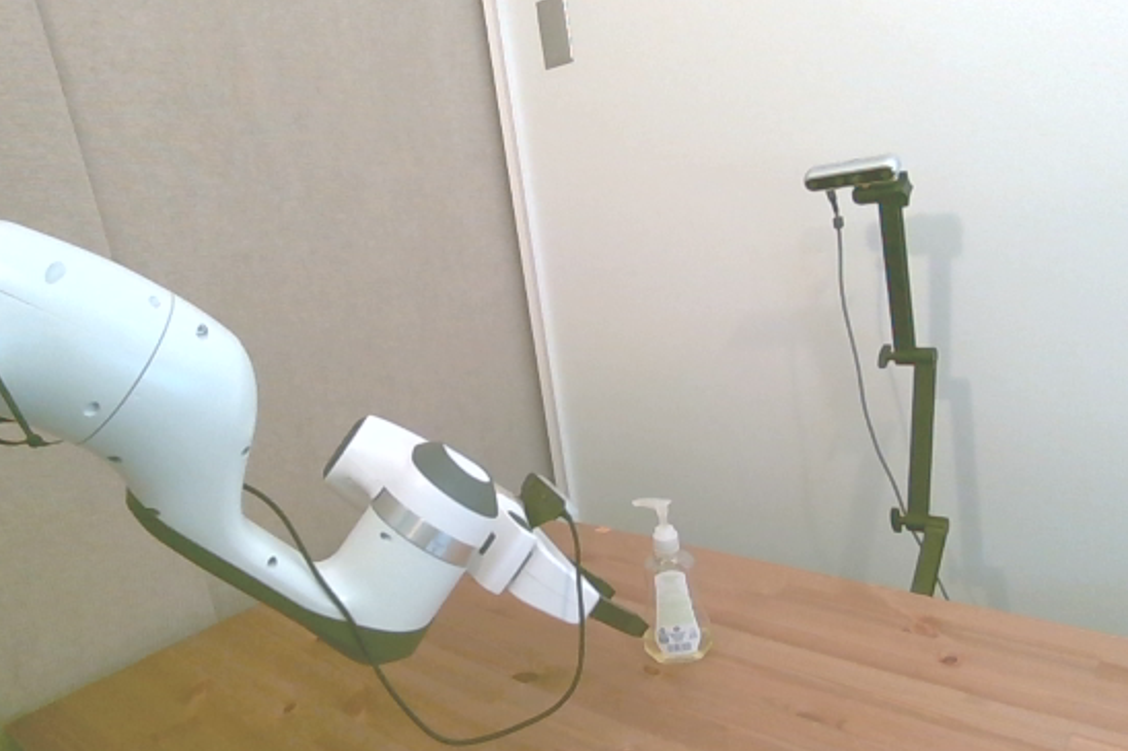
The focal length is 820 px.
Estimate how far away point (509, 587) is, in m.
0.728
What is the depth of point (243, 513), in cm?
55.5
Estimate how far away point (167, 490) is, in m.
0.512
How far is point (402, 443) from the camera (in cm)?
71.0
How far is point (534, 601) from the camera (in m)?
0.722
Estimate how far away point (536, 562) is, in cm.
72.4
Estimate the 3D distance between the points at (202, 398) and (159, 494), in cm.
7.4
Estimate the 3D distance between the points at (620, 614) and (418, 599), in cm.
23.7
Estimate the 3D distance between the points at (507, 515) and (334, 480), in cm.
15.4
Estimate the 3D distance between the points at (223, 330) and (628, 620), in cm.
47.4
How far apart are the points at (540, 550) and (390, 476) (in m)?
0.153
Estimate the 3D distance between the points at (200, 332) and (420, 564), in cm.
24.0
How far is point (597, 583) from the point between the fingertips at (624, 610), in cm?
4.6
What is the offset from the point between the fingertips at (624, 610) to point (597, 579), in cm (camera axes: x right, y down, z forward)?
-2.8, -2.7, 2.6
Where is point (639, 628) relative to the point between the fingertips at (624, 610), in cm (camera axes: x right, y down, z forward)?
1.3, 0.7, -4.6
